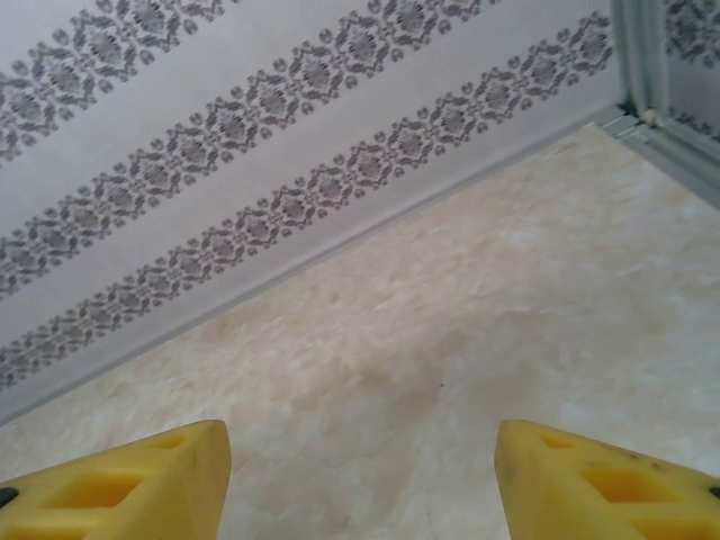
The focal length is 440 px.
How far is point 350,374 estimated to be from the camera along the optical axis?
1.490 feet

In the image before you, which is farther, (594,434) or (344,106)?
(344,106)

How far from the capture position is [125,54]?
18.63 inches

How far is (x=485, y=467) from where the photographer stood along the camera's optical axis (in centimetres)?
32.8

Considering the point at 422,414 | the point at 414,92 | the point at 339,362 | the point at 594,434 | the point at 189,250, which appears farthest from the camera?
the point at 189,250

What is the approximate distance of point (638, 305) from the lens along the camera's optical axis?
35.4cm

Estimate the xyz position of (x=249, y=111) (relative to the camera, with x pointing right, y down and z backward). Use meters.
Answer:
(-0.132, -0.194, -0.525)

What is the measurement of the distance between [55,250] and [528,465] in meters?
0.702

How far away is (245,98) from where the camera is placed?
51.5 centimetres

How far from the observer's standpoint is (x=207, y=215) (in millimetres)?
602

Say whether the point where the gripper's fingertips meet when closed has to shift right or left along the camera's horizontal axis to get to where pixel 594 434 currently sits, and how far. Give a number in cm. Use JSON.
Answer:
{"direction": "right", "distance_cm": 16.4}

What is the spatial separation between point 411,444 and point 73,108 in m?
0.515

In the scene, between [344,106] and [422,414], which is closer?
[422,414]

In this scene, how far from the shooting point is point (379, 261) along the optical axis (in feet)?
1.825

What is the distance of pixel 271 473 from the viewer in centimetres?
41.9

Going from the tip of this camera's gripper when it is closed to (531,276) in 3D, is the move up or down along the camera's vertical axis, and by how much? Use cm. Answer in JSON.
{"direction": "up", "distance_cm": 3.4}

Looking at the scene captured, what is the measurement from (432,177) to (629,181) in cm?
23.9

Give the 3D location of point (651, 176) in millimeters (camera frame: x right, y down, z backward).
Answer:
(291, -98, -436)

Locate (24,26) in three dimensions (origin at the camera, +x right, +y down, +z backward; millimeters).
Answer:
(-344, -254, -450)

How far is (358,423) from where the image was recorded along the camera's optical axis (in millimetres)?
409

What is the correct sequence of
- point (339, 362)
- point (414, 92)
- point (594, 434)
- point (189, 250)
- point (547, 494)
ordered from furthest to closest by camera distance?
point (189, 250) → point (414, 92) → point (339, 362) → point (594, 434) → point (547, 494)

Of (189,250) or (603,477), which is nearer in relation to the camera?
(603,477)

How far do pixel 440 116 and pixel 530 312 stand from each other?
28.4 cm

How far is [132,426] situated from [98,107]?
39.8cm

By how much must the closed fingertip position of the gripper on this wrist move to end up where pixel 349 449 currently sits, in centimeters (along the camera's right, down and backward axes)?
(-1.0, 12.1, -30.2)

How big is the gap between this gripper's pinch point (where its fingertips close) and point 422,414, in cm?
30.8

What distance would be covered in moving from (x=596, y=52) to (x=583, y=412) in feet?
1.435
